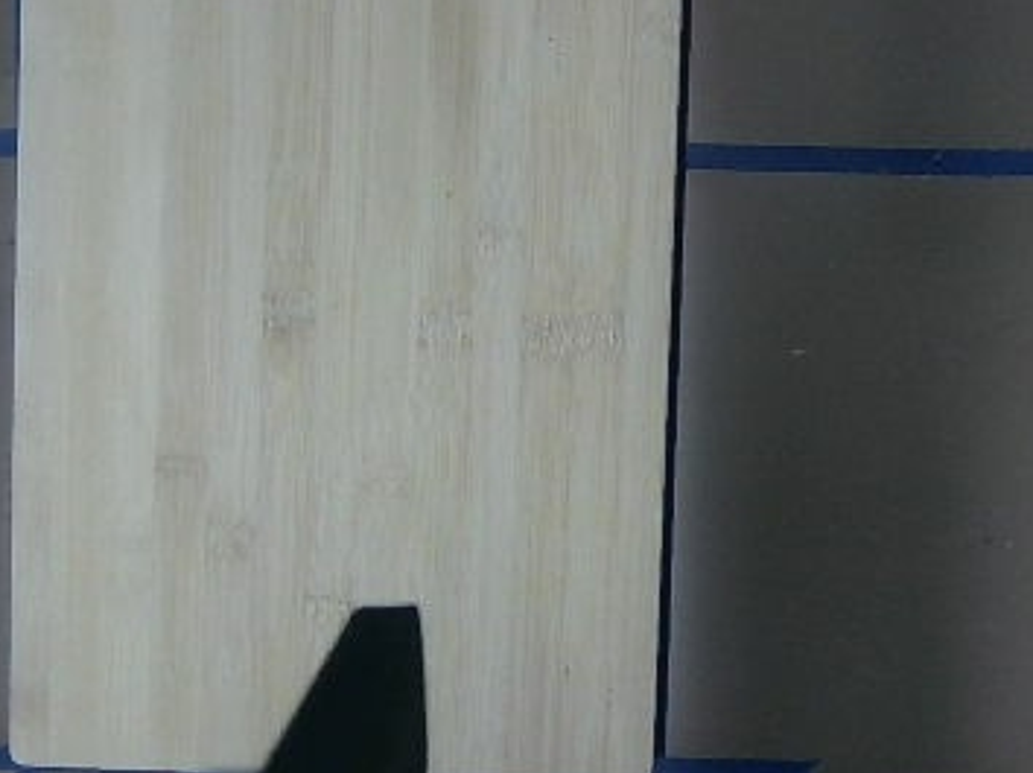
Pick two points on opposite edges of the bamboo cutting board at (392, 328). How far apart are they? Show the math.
Actual span ~ 24.1 cm
Edge pixels: (19, 319), (667, 336)
Apparent span = sqrt((667 - 19)**2 + (336 - 319)**2) = 648 px
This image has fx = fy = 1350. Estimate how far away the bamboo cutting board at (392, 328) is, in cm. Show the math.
Distance = focal length * actual span / apparent span = 1350 * 24.1 / 648 = 50.2 cm
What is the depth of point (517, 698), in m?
0.51
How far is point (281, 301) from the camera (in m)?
0.50
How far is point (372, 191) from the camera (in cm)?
50.3
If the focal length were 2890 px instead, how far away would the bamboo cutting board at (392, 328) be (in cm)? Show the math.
Distance = focal length * actual span / apparent span = 2890 * 24.1 / 648 = 107.5 cm
